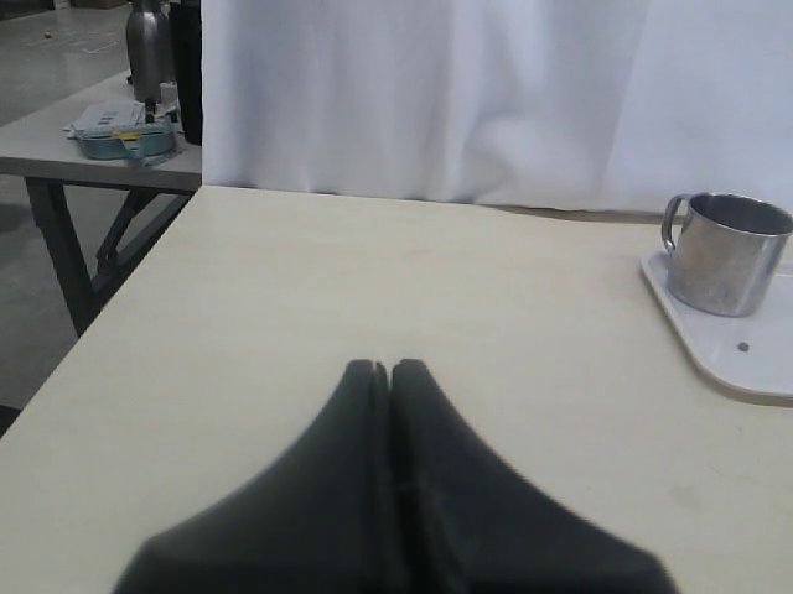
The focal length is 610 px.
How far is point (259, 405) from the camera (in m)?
0.415
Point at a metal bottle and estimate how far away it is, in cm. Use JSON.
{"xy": [150, 55], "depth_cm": 101.2}
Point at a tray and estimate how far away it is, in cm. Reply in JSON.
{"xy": [745, 353], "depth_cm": 49.0}
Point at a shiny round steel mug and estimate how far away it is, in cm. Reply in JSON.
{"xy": [725, 254], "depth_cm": 49.6}
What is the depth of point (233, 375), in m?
0.440
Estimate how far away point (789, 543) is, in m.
0.337
